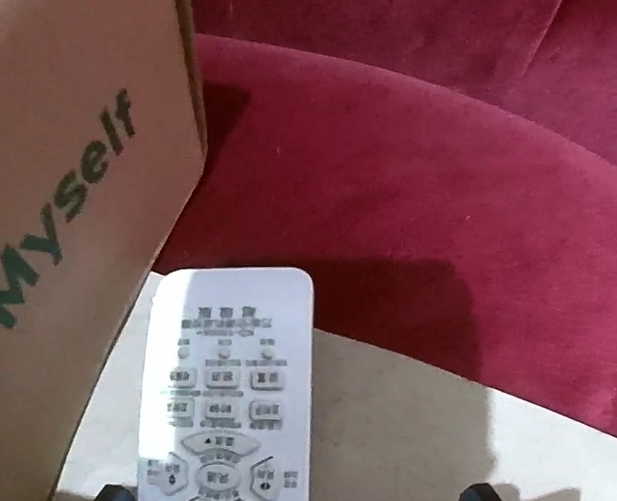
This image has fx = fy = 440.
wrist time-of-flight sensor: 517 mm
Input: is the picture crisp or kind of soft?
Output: kind of soft and grainy
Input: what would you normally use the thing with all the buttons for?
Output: controlling a device from afar
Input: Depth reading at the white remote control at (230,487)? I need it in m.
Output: 0.099
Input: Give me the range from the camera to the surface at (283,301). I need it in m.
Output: 0.124
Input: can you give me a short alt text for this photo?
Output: a white remote control next to a cardboard box, with a red surface behind them.
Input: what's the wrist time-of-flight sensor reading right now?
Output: 517 mm
